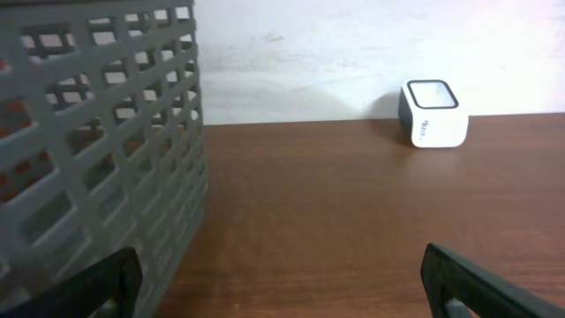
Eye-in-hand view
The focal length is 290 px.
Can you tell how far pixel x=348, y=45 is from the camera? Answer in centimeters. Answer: 55.6
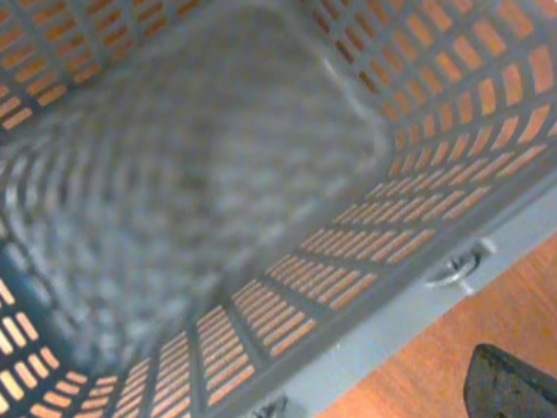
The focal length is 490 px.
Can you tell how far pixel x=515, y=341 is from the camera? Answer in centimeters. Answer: 50.0
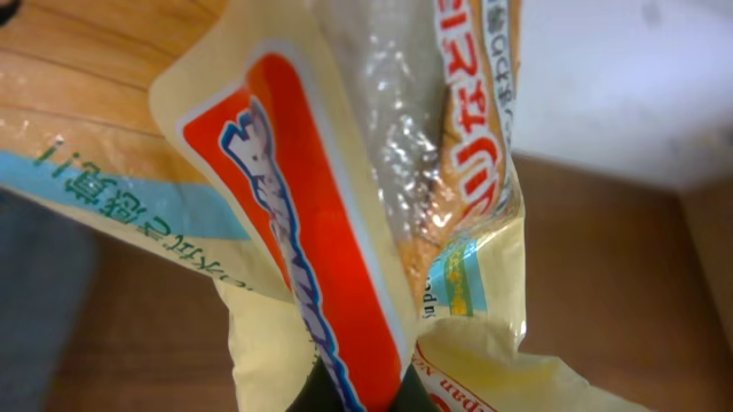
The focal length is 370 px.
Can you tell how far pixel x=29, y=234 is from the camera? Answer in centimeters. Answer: 41.7
